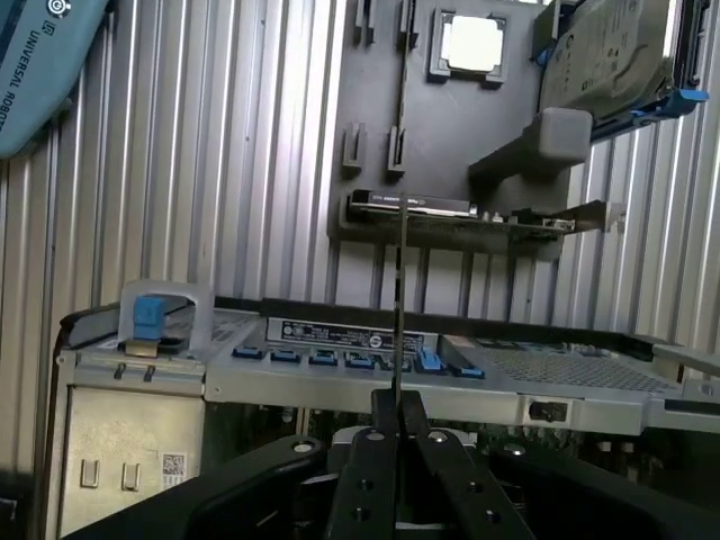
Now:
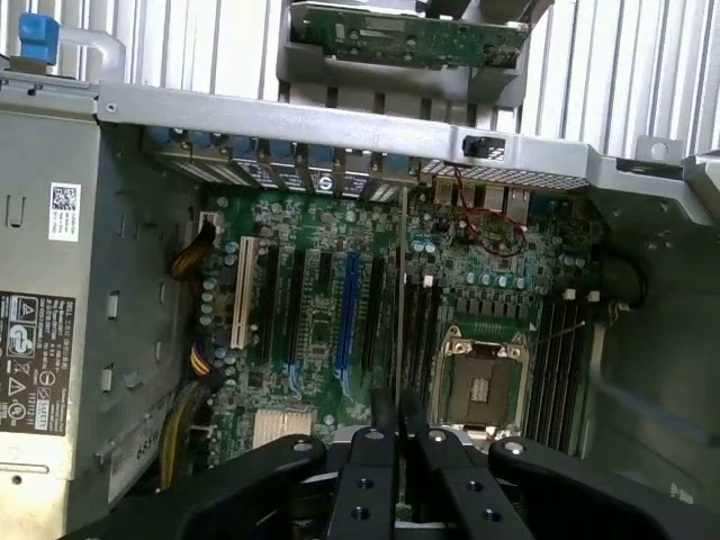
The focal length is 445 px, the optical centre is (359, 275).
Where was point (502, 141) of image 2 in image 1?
[565, 404]
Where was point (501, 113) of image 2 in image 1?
[539, 264]
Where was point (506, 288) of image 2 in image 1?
[544, 435]
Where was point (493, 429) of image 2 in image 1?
out of view
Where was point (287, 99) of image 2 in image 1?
[336, 256]
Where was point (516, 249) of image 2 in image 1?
hidden
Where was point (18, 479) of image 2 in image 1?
out of view
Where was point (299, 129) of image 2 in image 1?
hidden
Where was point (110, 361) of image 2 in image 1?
out of view
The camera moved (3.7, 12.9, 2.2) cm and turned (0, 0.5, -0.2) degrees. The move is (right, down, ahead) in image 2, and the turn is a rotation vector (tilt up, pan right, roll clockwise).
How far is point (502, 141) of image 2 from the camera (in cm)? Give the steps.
Same point in image 1: (565, 404)
Lens distortion: small
Corrected for the turn = (565, 404) rotated by (0, -0.5, 0.2) degrees = (560, 404)
Parallax in y = 404 - 141 = 263 px
Pixels from centre = 404 - 275 = 129 px
Depth = (focal length * move down - pixels from centre * move ahead) / parallax = (445 * 12.9 - 129 * 2.2) / 263 = (5740.5 - 283.8) / 263 = 5456.7 / 263 = 20.7 cm
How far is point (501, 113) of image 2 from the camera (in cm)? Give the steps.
Same point in image 1: (539, 264)
Lens distortion: small
Corrected for the turn = (539, 264) rotated by (0, -0.5, 0.2) degrees = (535, 265)
Parallax in y = 265 - 113 = 152 px
Pixels from centre = 265 - 275 = -10 px
Depth = (focal length * move down - pixels from centre * move ahead) / parallax = (445 * 12.9 - (-10) * 2.2) / 152 = (5740.5 - (-22)) / 152 = 5762.5 / 152 = 37.9 cm
